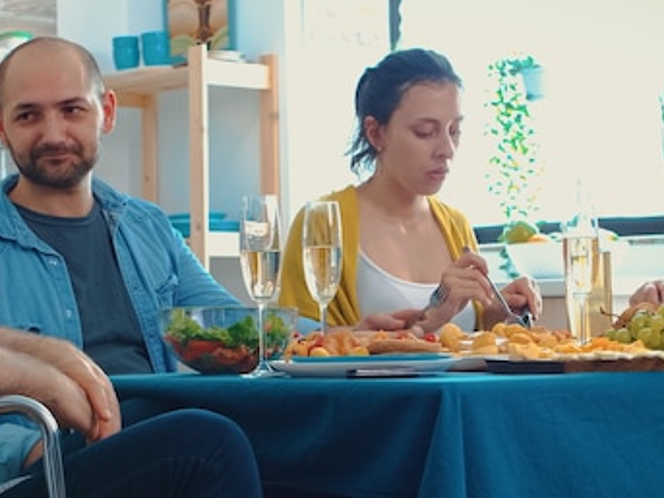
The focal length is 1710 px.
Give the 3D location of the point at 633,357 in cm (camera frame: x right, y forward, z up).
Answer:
(35, 201, -13)

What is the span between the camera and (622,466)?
75.6 inches

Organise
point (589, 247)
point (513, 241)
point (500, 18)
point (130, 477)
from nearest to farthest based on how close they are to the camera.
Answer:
point (130, 477), point (589, 247), point (513, 241), point (500, 18)

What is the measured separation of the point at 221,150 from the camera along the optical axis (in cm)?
561

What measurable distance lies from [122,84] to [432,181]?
8.04 feet

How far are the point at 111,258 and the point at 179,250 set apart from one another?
0.17m

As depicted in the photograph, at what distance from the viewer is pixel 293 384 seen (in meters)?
1.96

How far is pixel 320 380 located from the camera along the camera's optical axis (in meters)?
1.95

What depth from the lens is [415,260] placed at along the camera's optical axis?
3346 millimetres

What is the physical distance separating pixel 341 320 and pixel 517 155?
2023 millimetres

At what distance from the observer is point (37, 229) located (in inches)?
109

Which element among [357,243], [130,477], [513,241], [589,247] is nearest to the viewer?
[130,477]

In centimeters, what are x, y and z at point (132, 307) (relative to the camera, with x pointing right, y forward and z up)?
(-32, 278, -9)

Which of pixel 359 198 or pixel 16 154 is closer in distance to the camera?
pixel 16 154

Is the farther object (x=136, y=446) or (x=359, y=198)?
(x=359, y=198)

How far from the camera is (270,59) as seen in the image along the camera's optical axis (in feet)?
17.6

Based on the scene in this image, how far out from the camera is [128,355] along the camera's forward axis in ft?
8.96

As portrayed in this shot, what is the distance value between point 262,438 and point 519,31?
10.9 feet

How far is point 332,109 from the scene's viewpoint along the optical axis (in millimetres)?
5513

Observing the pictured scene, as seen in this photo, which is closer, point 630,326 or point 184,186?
point 630,326

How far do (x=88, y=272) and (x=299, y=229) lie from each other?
48 centimetres

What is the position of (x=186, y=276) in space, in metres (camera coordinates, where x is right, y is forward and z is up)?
(-0.25, 2.93, -0.05)

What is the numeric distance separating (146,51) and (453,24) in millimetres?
974
